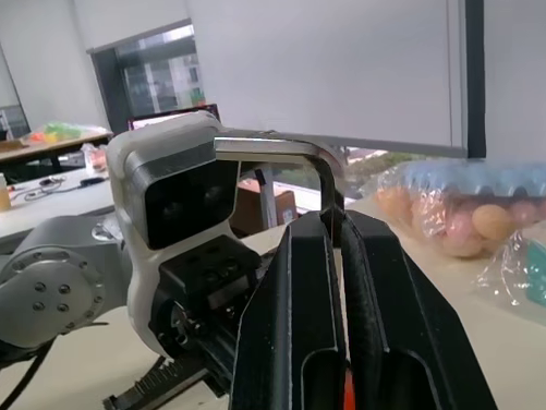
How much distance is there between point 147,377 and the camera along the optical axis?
19.5cm

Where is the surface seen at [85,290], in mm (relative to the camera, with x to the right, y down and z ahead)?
(-103, 47, 243)

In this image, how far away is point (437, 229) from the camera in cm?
52.4

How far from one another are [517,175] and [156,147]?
51.4cm

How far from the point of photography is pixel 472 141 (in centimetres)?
96.0

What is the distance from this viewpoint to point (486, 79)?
2.977ft

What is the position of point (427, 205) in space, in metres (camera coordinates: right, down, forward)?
(0.195, 0.001, 0.535)

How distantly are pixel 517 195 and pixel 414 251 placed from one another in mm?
145

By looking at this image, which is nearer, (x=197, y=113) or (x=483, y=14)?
(x=197, y=113)

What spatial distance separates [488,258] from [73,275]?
46.1 cm

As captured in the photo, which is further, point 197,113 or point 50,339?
point 50,339

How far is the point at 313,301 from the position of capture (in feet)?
0.21

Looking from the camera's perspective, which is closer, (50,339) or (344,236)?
(344,236)

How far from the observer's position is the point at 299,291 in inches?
2.61

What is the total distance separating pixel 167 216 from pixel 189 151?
0.090 feet

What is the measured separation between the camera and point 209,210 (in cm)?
18.2

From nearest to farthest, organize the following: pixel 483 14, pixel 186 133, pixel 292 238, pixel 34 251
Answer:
pixel 292 238, pixel 186 133, pixel 34 251, pixel 483 14

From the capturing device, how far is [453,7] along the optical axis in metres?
0.89

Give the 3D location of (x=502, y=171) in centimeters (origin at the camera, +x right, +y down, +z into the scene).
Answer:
(29.7, -4.3, 54.0)

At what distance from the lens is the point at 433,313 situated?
0.06 meters

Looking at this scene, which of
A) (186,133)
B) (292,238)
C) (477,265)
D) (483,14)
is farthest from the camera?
(483,14)

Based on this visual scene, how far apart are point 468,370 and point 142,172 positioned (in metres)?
0.13

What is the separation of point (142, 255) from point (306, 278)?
0.12 metres
